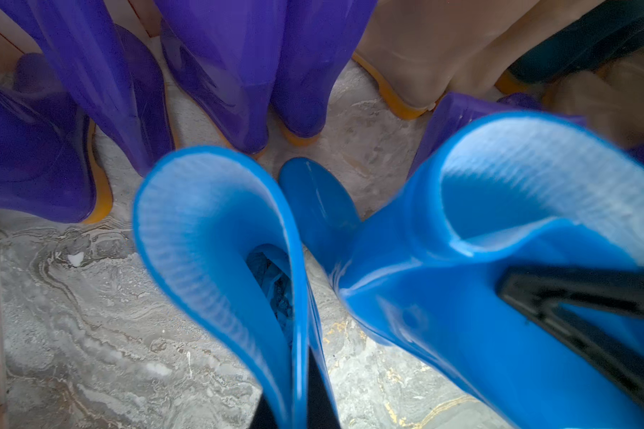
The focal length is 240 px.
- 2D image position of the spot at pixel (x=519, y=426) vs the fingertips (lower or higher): lower
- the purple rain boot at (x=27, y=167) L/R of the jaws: left
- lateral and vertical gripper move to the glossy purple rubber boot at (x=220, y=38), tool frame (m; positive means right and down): [-0.050, -0.117]
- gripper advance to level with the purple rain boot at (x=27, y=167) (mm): 170
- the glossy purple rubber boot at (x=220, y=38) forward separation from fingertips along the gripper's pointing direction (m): 0.136
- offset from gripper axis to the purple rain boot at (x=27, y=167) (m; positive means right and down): [-0.262, -0.025]
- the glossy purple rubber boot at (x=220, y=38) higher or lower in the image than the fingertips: higher
